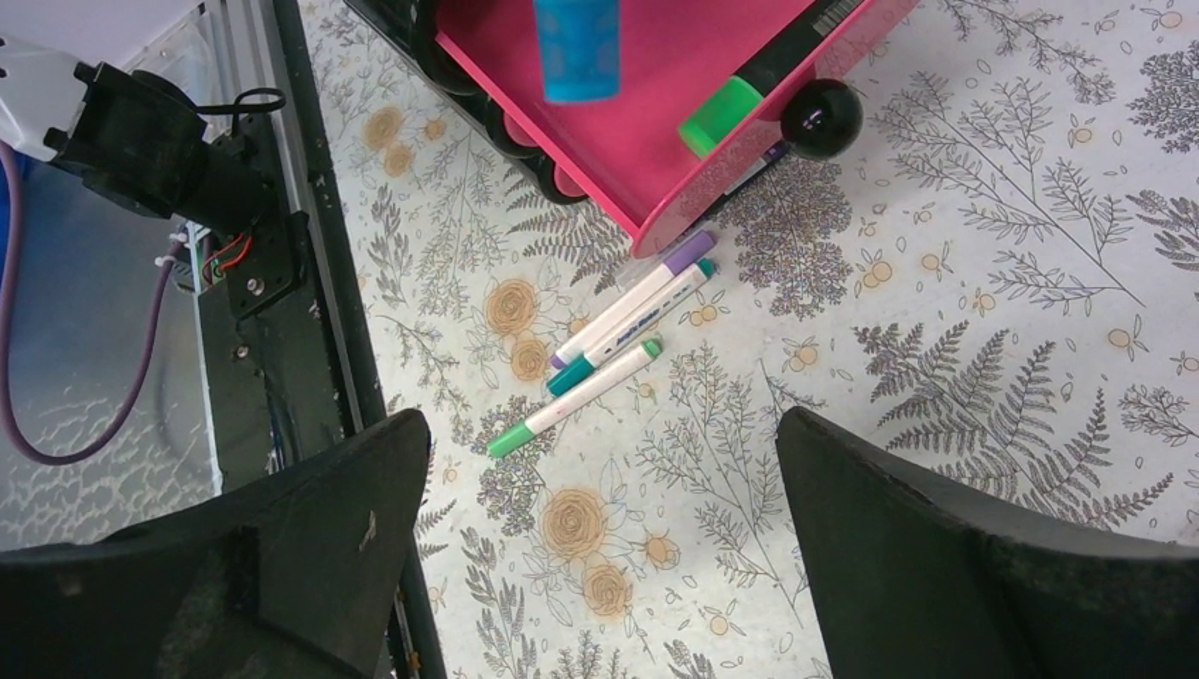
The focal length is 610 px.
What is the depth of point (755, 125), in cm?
22.9
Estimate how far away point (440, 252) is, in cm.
44.7
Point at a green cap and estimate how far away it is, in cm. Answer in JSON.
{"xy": [518, 434], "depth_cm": 37.6}
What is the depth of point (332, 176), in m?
0.514
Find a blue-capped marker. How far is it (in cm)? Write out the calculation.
Pixel: (668, 297)
Edges: (550, 392), (711, 263)
Span in the image = √((711 - 550)² + (392 - 263)²) = 206 px
Physical span ≈ 12.4 cm
Distance from the camera = focal length · physical span / span in the image = 610 · 12.4 / 206 = 36.7 cm
